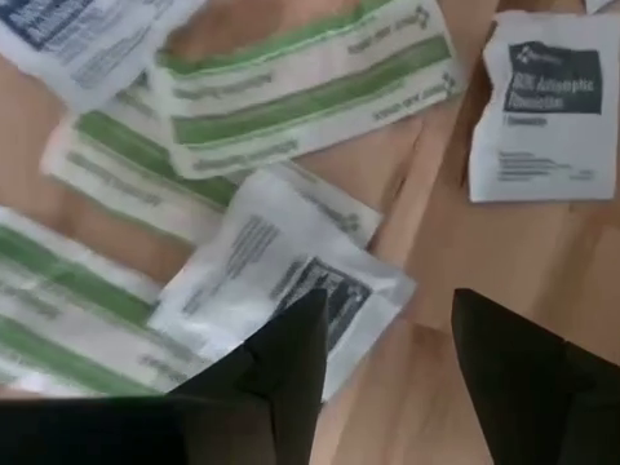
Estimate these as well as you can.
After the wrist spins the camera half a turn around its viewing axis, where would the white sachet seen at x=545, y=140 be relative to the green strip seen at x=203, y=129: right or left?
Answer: left
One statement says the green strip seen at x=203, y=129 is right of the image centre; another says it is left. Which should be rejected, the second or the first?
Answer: the first
